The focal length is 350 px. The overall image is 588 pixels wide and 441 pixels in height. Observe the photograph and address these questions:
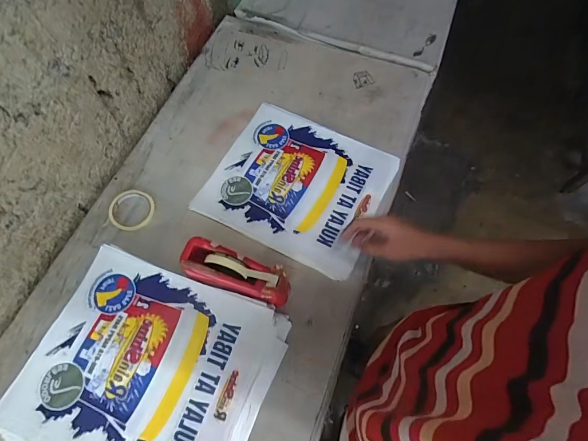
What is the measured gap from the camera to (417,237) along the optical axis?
554 millimetres

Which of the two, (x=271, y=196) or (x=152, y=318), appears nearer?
(x=152, y=318)

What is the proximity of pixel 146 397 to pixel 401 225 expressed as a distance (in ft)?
1.695

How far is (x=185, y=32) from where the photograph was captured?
1003 mm

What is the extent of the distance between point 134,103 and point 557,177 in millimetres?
1769

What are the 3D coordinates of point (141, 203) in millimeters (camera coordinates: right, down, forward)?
(-342, -39, 784)

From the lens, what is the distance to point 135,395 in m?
0.599

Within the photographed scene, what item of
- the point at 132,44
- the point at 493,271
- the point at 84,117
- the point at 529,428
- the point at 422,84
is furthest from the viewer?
the point at 422,84

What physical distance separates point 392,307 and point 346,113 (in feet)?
2.795

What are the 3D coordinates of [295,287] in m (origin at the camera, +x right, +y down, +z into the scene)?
(0.002, 0.135, 0.713)

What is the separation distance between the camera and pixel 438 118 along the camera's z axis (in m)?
1.793

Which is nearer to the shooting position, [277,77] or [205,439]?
[205,439]

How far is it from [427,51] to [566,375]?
0.903 metres

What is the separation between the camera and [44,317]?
2.220 feet

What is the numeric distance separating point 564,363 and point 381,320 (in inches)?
46.07

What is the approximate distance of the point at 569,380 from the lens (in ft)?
0.815

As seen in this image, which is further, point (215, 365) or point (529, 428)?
point (215, 365)

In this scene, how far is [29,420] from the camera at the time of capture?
576 millimetres

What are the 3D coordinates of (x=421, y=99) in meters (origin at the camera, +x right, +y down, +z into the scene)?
(0.319, -0.303, 0.885)

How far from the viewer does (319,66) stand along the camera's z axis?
37.48 inches

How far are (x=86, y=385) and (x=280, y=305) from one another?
1.184 feet

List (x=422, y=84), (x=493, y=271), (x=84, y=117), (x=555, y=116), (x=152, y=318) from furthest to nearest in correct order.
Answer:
(x=555, y=116)
(x=422, y=84)
(x=84, y=117)
(x=152, y=318)
(x=493, y=271)

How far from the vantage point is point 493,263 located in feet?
1.692
